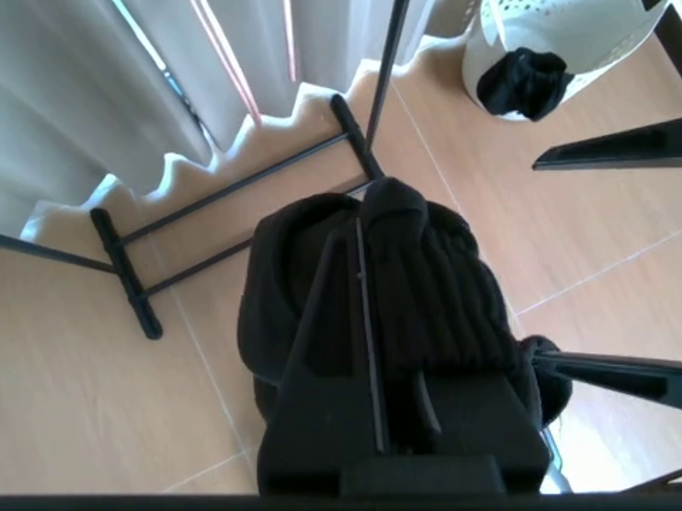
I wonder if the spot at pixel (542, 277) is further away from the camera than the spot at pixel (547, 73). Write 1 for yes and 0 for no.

1

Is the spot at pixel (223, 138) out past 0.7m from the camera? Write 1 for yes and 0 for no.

1

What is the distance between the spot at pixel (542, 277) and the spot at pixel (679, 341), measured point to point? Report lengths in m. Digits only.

0.4

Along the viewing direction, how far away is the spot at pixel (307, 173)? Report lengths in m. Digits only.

1.4

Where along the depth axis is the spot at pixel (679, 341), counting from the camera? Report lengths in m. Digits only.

1.3

